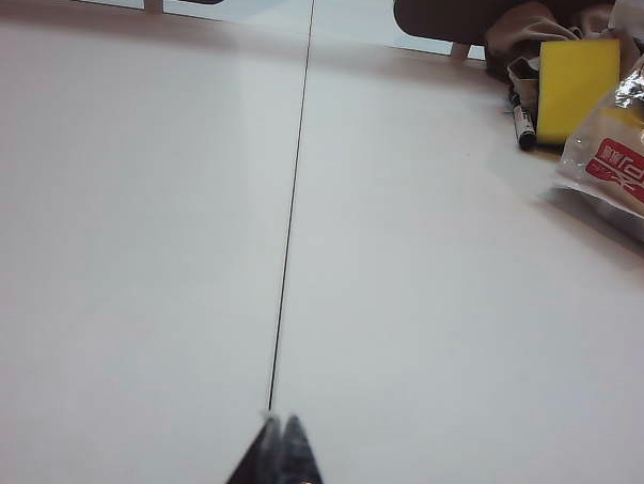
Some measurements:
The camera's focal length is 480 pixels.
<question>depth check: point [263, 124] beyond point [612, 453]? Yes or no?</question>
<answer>yes</answer>
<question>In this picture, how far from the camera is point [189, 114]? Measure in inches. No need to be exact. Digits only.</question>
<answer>17</answer>
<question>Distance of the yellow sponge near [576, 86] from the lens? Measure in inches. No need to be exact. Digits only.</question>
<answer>18</answer>
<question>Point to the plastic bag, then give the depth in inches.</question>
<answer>[624, 164], 14 inches</answer>
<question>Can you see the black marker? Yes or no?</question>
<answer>yes</answer>
